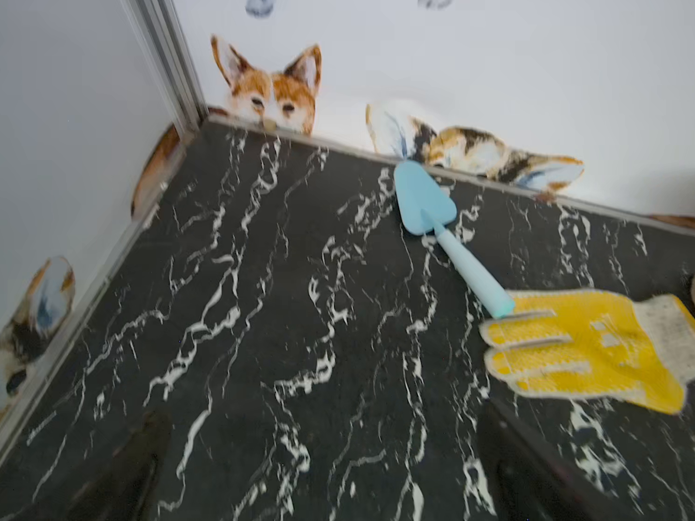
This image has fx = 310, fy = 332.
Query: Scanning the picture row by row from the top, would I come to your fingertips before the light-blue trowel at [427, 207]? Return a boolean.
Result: False.
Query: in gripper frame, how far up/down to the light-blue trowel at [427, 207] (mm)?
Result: The TCP, moving up or down in the end effector's frame to center on the light-blue trowel at [427, 207], needs to go 48 millimeters down.
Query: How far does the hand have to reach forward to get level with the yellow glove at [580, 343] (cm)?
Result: Approx. 16.4 centimeters.
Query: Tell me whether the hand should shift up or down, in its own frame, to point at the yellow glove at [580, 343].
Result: For pointing at the yellow glove at [580, 343], the required vertical shift in the gripper's frame is down.
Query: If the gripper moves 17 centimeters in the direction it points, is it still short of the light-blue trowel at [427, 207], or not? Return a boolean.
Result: true
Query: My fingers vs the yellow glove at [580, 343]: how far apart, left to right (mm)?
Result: Roughly 245 millimeters to the right for the yellow glove at [580, 343].
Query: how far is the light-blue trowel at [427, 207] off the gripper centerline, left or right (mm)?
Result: It's 121 millimeters to the right.
